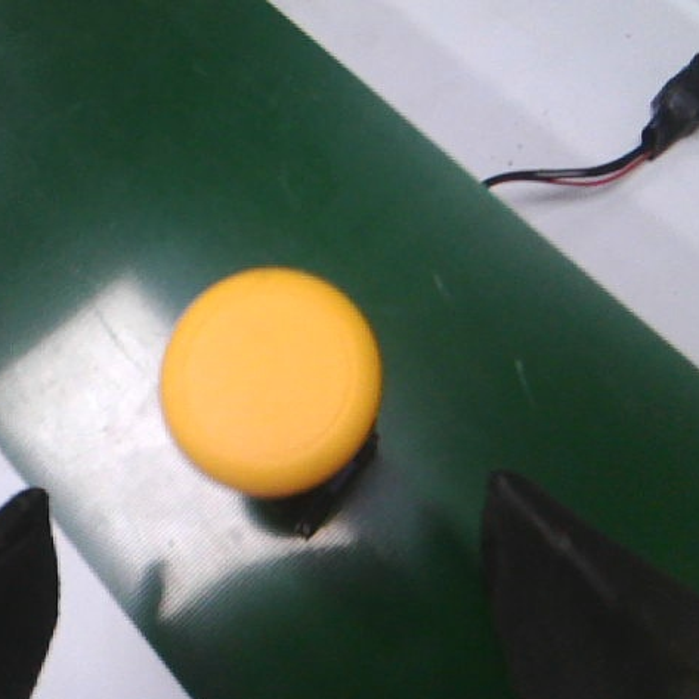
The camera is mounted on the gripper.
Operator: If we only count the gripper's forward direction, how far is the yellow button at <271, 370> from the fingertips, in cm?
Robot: 1.4
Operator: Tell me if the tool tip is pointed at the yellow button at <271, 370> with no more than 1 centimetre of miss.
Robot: no
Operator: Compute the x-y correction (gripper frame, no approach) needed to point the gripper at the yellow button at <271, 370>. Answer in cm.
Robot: left by 0.1; up by 2.3
